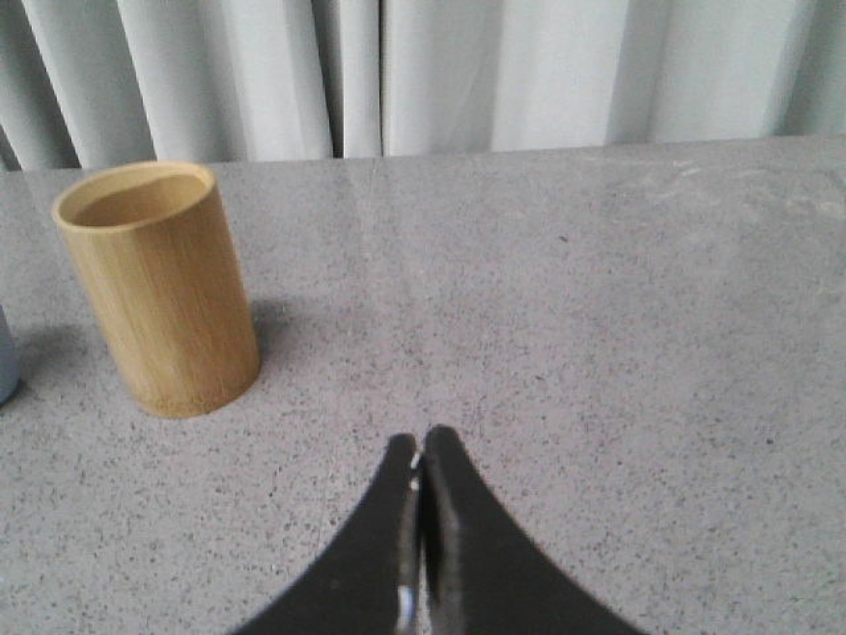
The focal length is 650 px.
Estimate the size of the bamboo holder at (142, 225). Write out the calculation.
True size: about 14.6 cm
Opposite edges: (121, 166), (222, 404)
Size in pixels = sqrt((222 - 121)^2 + (404 - 166)^2) = 259 px
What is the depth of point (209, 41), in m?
0.662
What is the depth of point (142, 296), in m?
0.328
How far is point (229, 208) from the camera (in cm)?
60.4
